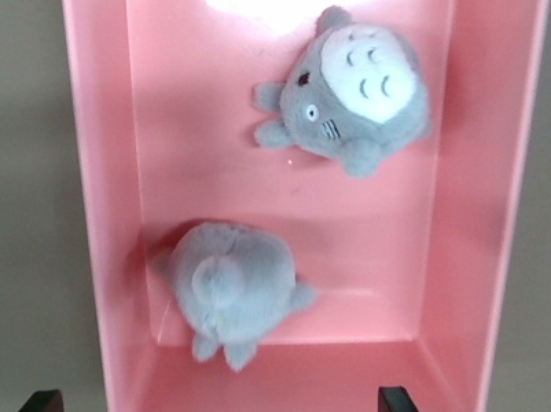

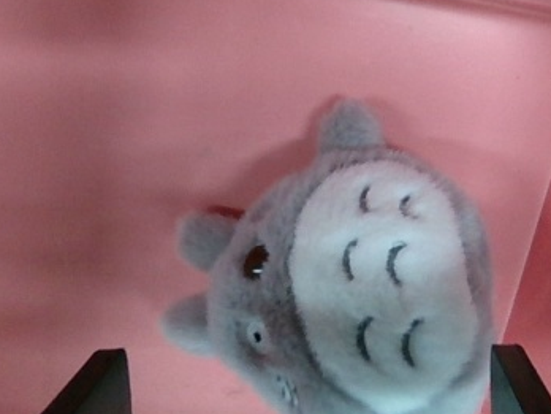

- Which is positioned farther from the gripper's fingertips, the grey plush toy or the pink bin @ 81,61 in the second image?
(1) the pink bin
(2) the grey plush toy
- 1
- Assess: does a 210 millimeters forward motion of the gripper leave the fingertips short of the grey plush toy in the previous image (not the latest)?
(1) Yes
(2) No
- 2
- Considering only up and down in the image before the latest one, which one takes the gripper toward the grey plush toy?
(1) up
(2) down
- 1
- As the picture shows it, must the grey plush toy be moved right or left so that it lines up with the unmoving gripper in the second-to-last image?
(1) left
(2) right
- 1
